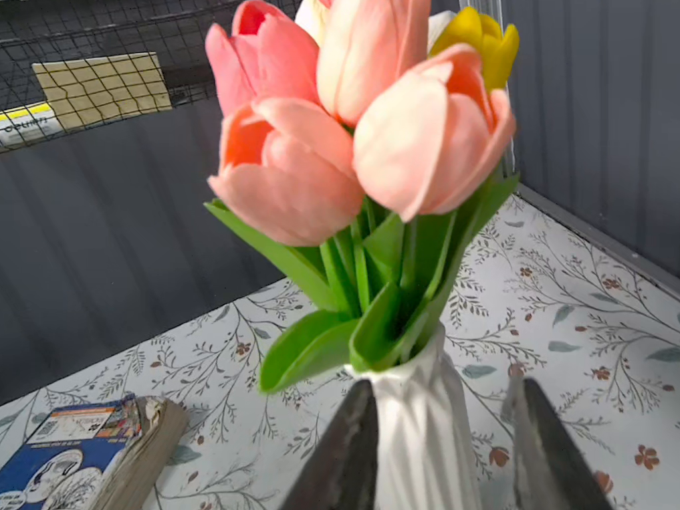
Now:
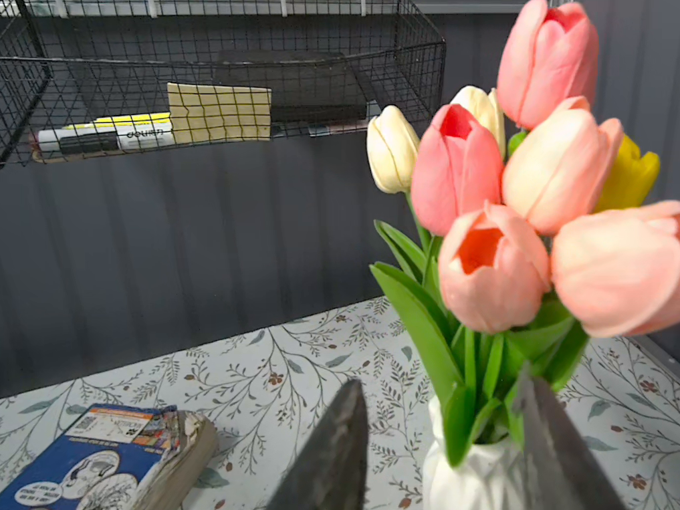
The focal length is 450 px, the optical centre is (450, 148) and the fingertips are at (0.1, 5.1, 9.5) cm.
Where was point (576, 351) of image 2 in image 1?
[444, 247]
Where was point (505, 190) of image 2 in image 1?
[318, 86]
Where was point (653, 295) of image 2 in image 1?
[428, 152]
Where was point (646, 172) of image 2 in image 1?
[501, 45]
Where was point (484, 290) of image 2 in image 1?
[252, 192]
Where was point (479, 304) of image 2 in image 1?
[255, 210]
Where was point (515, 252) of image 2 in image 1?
[289, 143]
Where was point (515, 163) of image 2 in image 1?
[321, 51]
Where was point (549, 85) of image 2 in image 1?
out of view
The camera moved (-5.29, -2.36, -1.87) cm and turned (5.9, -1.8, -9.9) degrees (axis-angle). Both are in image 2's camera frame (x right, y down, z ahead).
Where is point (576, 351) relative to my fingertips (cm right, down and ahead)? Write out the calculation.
Match in image 1: (444, 247)
Lens distortion: small
Corrected for the turn = (444, 247) rotated by (-5.9, 1.8, 9.9) degrees = (437, 295)
Parallax in x = 437 - 576 = -139 px
Pixels from centre = 437 - 450 = -13 px
Depth = (focal length × move right - pixels from centre × move ahead) / parallax = (450 × (-5.29) - (-13) × (-1.87)) / (-139) = (-2380.5 - 24.31) / (-139) = -2404.81 / (-139) = 17.3 cm
Right of the camera ≈ 4.9 cm
Down from the camera ≈ 7.3 cm
From the fingertips = (right, down, depth) - fingertips = (4.9, 7.3, 17.3) - (0.1, 5.1, 9.5) = (4.8, 2.2, 7.8) cm
Between the fingers? no
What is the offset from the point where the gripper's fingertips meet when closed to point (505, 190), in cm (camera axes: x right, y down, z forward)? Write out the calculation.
Match in image 1: (318, 86)
Lens distortion: small
Corrected for the turn = (318, 86) rotated by (-5.9, 1.8, 9.9) degrees = (343, 113)
Parallax in x = 343 - 505 = -162 px
Pixels from centre = 343 - 450 = -107 px
Depth = (focal length × move right - pixels from centre × move ahead) / parallax = (450 × (-5.29) - (-107) × (-1.87)) / (-162) = (-2380.5 - 200.09) / (-162) = -2580.59 / (-162) = 15.9 cm
Right of the camera = (x - centre x) × depth / focal length = (505 - 450) × 15.9 / 450 = 1.9 cm
Down from the camera = (y - centre y) × depth / focal length = (190 - 148) × 15.9 / 450 = 1.5 cm
From the fingertips = (right, down, depth) - fingertips = (1.9, 1.5, 15.9) - (0.1, 5.1, 9.5) = (1.8, -3.6, 6.4) cm
Between the fingers? no
